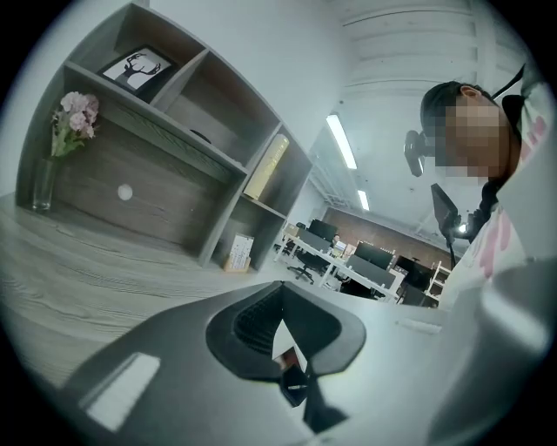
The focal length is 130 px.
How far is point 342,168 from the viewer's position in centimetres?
299.8

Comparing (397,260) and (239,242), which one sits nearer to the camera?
(239,242)

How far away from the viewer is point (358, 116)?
1499 millimetres

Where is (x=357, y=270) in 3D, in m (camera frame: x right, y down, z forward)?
(1.275, 0.878, 1.915)

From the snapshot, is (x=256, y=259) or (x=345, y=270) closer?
(x=256, y=259)

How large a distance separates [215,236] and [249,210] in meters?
0.23

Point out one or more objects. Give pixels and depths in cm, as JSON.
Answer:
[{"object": "slanted light strip", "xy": [341, 142], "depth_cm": 172.9}]

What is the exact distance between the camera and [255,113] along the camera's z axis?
38.1cm

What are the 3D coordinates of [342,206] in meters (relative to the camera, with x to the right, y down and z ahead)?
(2.464, -0.468, 4.926)

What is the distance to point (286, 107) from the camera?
510 mm

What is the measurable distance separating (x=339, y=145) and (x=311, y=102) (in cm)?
153.9

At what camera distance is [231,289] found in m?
0.35

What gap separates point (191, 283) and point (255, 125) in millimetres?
573

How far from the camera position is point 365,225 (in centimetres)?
433.4

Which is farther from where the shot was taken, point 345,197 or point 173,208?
point 345,197

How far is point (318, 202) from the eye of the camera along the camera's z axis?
5.24m

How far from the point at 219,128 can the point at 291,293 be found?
0.51m

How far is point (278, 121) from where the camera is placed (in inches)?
14.99
